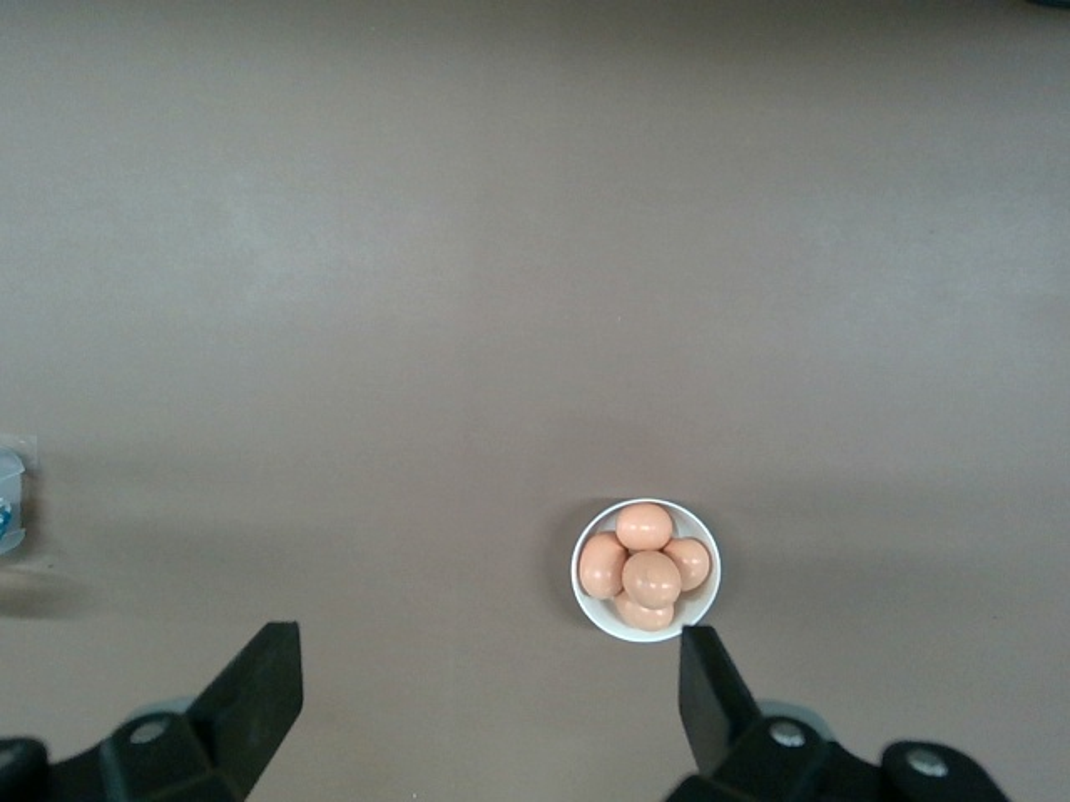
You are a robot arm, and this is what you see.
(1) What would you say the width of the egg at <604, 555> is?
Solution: ~35 mm
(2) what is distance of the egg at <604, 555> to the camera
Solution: ~516 mm
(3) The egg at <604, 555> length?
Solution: ~51 mm
